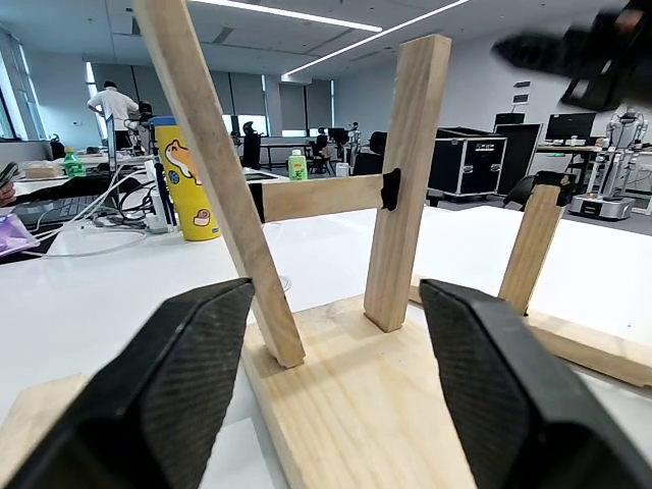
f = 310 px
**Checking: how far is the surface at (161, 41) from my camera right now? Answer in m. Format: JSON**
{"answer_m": 0.143}

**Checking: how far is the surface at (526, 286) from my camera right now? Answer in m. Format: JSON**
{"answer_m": 0.267}

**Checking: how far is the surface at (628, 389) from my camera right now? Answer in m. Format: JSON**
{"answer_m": 0.219}

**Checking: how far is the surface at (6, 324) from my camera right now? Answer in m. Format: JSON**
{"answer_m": 0.311}

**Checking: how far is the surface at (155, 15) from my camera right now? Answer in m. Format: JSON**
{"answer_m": 0.140}

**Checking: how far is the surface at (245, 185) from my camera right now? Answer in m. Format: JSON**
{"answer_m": 0.170}

